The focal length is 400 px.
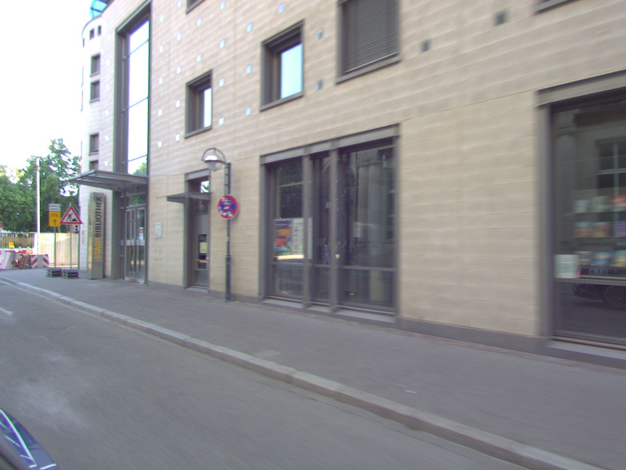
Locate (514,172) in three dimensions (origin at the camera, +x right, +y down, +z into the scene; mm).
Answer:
(2725, -821, 5298)

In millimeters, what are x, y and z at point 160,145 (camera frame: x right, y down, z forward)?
(-4898, -2797, 13178)

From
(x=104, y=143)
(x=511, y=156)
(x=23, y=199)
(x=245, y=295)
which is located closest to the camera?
(x=511, y=156)

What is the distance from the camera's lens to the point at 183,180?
11973mm

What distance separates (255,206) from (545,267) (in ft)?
20.5

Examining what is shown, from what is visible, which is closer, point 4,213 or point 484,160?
point 484,160

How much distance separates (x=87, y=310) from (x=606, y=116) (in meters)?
11.0

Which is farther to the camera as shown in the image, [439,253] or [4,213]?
[4,213]

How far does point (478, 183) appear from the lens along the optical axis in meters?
5.66

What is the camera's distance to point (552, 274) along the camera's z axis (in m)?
5.03

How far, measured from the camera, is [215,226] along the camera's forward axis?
10.6 m

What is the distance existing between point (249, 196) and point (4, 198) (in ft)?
170

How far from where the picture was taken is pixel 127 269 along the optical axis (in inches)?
618

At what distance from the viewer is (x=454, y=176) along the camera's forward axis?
5.95 meters

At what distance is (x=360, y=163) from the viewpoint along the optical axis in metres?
9.03

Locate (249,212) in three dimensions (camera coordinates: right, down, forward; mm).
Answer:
(-1503, -520, 9607)

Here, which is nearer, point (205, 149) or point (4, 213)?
point (205, 149)

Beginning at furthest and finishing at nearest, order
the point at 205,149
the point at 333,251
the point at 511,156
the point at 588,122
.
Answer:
1. the point at 205,149
2. the point at 333,251
3. the point at 588,122
4. the point at 511,156

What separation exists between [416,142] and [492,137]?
1.23 meters

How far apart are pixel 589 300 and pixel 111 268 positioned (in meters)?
15.7

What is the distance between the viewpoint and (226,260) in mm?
10271

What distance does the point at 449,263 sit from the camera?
599cm

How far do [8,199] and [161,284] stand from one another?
156 ft
